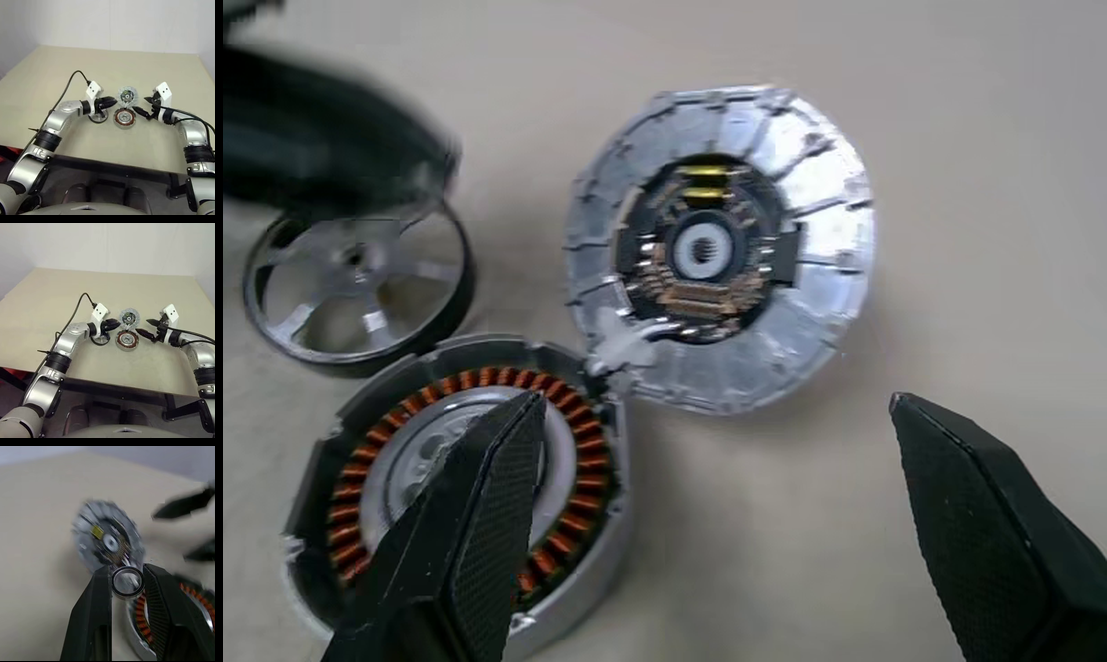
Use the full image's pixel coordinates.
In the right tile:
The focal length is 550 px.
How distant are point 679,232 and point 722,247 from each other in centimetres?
1.2

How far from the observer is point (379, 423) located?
14.8 centimetres

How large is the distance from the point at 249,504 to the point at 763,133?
0.563 feet

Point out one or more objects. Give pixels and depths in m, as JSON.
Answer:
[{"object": "rotor", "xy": [355, 282], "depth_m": 0.181}]

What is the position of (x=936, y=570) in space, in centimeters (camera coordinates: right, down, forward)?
(4.4, 3.7, 8.5)

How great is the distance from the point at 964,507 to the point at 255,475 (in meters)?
0.183

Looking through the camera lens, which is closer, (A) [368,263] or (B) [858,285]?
(B) [858,285]

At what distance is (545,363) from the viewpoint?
15.5 cm

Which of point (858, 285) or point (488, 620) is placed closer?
point (488, 620)

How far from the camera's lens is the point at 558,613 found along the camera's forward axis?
0.116 meters

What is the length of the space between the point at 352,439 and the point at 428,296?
0.218 ft

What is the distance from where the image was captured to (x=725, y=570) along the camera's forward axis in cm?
13.1

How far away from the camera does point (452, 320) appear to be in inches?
7.40

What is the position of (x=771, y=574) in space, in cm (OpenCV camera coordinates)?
(2.7, 5.7, 12.8)

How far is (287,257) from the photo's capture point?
18.7 cm

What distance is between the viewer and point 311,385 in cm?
18.1

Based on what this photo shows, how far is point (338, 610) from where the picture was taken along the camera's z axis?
116 mm

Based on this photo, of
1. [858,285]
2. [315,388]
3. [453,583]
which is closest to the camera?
[453,583]
